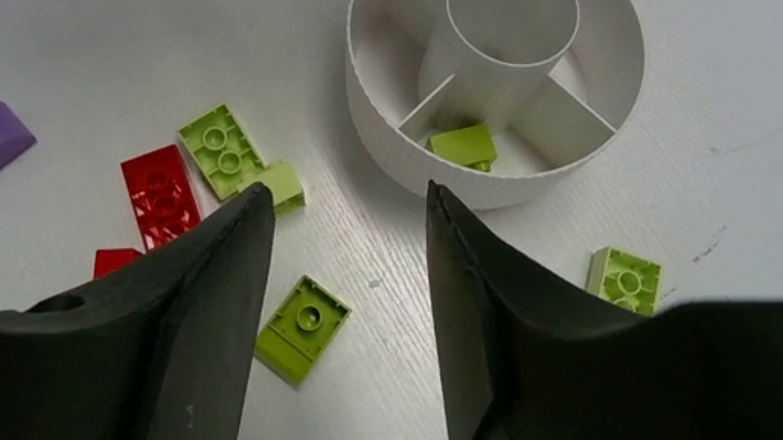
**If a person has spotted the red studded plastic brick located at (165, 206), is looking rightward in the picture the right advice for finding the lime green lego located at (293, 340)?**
yes

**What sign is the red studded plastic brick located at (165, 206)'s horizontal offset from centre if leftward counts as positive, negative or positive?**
positive

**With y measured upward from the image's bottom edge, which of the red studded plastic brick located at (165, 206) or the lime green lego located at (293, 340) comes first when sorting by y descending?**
the red studded plastic brick

